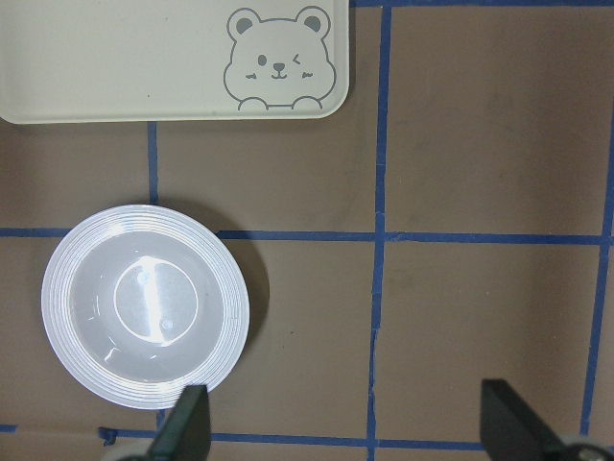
### Compute the distance along the gripper's forward axis from the finger tips to the white round plate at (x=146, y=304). Give it in mm. Digits only.
332

### Is the white round plate on the gripper's right or left side?
left

